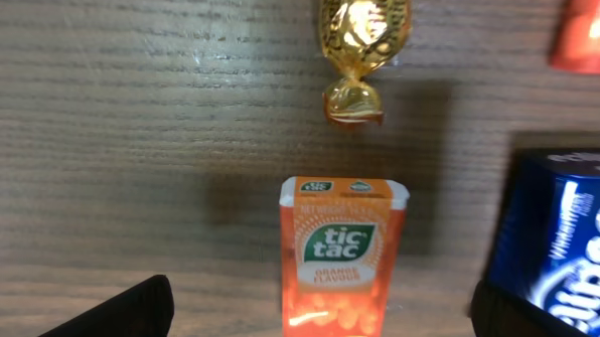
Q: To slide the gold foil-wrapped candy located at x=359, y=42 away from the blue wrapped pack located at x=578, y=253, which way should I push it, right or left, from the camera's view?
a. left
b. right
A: a.
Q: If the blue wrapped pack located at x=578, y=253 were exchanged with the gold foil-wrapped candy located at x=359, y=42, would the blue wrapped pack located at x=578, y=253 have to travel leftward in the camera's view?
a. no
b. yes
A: b.
